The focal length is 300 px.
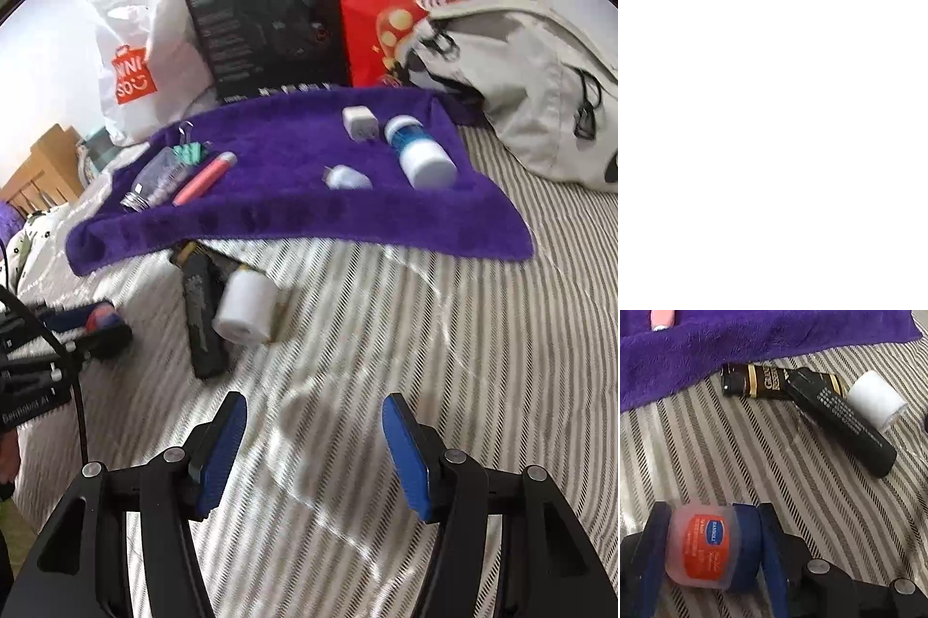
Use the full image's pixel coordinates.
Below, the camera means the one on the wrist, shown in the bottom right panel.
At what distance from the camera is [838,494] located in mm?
154

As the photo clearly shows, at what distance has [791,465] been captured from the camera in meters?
0.155

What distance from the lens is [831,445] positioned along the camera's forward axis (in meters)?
0.170

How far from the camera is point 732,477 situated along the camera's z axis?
142mm

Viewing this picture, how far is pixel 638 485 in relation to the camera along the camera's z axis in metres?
0.125

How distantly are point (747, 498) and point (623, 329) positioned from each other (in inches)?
5.57

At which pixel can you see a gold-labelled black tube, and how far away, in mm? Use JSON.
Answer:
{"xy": [755, 384], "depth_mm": 165}

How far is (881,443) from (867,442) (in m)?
0.011

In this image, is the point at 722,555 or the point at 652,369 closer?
the point at 722,555

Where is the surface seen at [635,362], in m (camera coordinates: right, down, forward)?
(-0.066, -0.049, 0.125)

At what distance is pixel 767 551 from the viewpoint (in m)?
0.102

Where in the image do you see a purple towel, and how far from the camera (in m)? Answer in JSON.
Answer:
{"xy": [717, 328], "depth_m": 0.142}

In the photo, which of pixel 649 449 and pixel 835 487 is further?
pixel 835 487

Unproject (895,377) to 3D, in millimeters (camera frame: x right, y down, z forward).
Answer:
(106, -70, 229)

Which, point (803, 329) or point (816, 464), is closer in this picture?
point (816, 464)

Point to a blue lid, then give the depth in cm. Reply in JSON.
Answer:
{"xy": [746, 549], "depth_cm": 10.5}

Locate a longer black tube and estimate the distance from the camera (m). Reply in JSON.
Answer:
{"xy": [841, 419], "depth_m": 0.161}

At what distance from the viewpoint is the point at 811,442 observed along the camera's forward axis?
0.545 ft

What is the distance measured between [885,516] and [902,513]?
0.046ft

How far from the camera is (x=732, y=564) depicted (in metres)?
0.104

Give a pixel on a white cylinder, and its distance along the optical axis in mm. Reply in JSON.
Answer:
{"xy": [877, 401], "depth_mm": 168}

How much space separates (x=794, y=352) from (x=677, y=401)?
9.2cm
